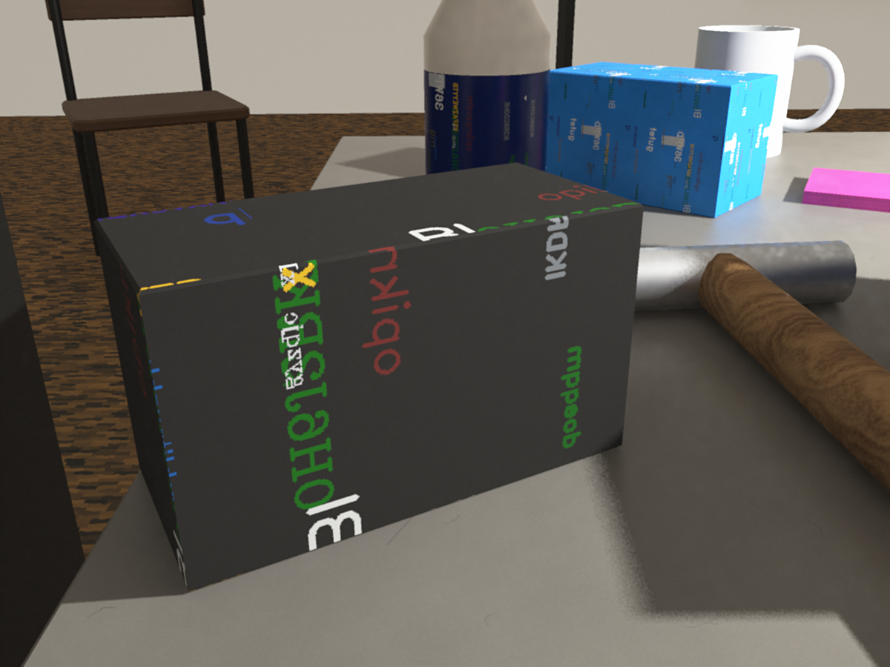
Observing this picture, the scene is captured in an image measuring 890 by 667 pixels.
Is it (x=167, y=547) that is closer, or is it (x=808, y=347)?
(x=167, y=547)

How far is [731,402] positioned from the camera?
27.8cm

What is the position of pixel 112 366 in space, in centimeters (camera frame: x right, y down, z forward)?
(-72.9, 7.2, 180.9)

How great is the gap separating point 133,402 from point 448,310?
88 mm

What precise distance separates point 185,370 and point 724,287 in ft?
0.720

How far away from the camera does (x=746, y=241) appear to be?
440mm

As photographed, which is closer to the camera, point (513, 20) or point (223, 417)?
point (223, 417)

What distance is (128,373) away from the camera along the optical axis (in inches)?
8.41

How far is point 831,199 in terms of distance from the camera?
500 millimetres

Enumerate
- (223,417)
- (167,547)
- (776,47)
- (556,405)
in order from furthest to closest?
(776,47) > (556,405) > (167,547) > (223,417)

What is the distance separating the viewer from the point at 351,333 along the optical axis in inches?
7.53

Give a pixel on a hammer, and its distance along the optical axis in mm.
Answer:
(784, 327), 278 mm

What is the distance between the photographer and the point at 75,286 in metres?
2.271

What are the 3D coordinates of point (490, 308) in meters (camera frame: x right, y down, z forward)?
(0.012, -0.006, 0.209)

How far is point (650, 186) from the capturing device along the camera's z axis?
0.500 m

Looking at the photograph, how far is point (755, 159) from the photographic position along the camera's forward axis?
0.503 metres

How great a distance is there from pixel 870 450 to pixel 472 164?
222mm

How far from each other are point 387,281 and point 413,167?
432mm
